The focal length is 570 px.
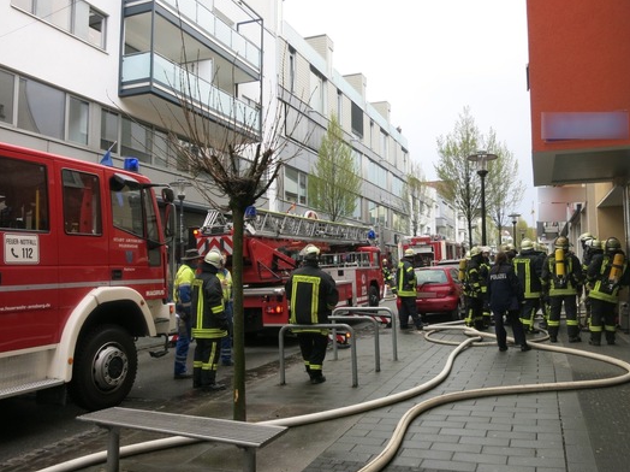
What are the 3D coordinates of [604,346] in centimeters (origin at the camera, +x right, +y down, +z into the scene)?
(465, 177, 915)

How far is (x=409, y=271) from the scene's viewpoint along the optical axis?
40.4ft

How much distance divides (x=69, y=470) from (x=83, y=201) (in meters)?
2.88

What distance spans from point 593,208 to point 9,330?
546 inches

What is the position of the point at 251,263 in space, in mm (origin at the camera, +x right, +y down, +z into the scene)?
(-1216, 521, 11005)

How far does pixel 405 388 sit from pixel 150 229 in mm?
3554

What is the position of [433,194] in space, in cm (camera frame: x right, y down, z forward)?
(1449, -508, 6962)

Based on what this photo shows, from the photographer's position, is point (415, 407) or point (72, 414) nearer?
point (415, 407)

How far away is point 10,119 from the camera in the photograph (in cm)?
1385

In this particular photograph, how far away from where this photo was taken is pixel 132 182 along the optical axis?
21.8 ft

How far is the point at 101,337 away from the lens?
5992mm

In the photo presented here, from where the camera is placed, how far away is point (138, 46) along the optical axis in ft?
64.0

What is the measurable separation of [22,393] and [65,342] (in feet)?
1.90

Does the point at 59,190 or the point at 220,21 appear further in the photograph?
the point at 220,21

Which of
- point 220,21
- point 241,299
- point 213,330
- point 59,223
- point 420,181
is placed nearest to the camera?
point 241,299

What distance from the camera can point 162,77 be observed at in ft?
57.2

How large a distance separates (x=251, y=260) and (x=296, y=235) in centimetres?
209

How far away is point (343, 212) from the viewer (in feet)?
90.2

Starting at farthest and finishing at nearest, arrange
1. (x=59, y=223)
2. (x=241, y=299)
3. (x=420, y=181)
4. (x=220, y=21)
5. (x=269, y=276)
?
(x=420, y=181)
(x=220, y=21)
(x=269, y=276)
(x=59, y=223)
(x=241, y=299)

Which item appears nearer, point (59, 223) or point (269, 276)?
point (59, 223)

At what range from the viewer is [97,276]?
6.02 meters

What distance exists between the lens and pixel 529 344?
888 centimetres

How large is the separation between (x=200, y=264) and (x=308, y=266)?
136 centimetres
